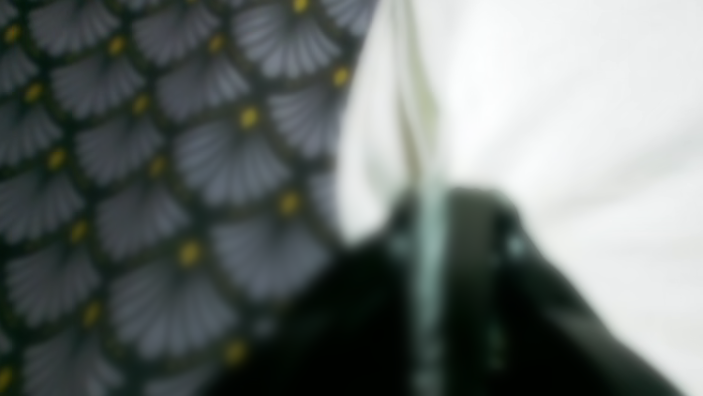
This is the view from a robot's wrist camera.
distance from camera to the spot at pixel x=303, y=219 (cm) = 13.6
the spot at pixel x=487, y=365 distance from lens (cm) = 9.8
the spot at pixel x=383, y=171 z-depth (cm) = 12.8
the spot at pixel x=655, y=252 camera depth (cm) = 10.3
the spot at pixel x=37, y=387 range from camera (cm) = 13.9
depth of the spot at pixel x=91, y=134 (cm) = 17.1
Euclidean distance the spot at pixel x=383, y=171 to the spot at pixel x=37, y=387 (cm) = 10.3
